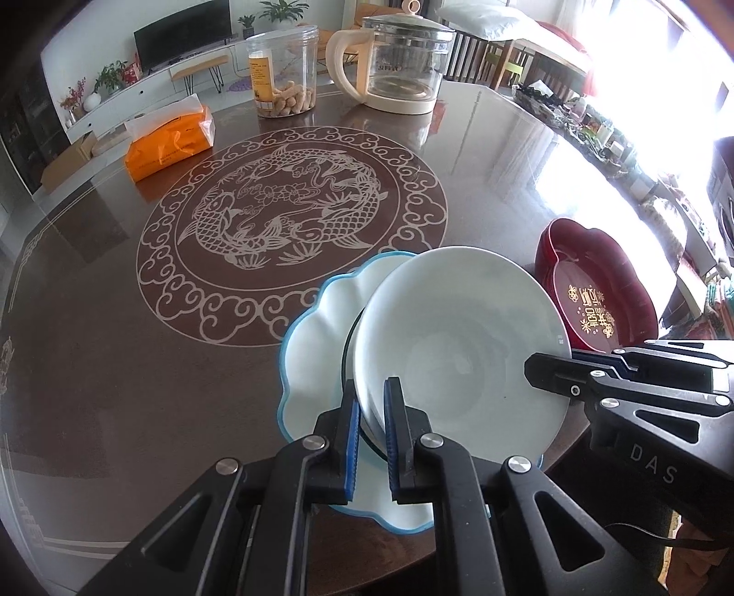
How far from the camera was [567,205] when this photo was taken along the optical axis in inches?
13.10

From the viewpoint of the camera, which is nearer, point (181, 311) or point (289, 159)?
point (181, 311)

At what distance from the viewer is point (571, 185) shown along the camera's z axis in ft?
1.197

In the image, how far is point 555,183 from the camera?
0.357 metres

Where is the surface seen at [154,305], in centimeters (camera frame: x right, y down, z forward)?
(-20.5, -0.9, 21.0)

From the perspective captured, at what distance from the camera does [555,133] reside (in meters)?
0.480

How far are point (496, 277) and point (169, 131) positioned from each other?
0.453 meters

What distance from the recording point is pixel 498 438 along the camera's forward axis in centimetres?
13.2

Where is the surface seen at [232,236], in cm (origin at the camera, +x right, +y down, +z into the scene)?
(-13.7, -7.8, 24.8)

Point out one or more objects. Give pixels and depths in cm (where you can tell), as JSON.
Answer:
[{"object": "clear snack jar", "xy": [281, 74]}, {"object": "red flower-shaped tray", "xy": [596, 293], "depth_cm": 23.5}, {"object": "orange tissue pack", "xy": [169, 142], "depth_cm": 27.2}, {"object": "glass kettle", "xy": [399, 68]}, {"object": "white bowl", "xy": [463, 348], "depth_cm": 15.7}, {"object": "round brown table", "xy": [114, 321]}]

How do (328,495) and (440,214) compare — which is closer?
(328,495)

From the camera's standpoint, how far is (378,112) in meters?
0.386

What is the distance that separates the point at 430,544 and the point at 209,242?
0.328m

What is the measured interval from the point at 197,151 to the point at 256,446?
402 mm

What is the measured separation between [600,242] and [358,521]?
36.3 centimetres

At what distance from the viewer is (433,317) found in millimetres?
150

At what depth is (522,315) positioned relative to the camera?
0.475 ft

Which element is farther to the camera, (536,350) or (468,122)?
(468,122)
